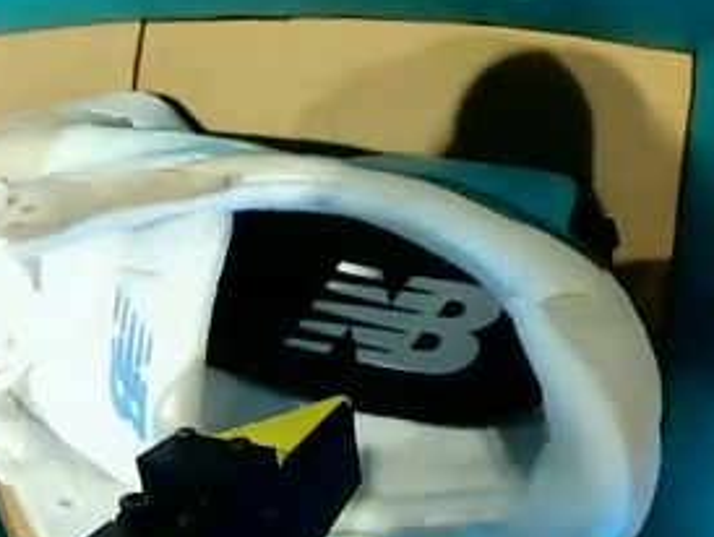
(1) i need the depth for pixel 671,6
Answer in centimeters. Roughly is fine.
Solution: 12
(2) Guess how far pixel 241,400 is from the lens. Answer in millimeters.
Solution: 157
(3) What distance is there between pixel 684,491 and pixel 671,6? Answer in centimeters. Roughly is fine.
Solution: 16
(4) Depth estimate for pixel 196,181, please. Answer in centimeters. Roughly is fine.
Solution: 10
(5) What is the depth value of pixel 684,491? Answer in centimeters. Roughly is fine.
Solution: 15
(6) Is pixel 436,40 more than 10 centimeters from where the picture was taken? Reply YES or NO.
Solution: YES
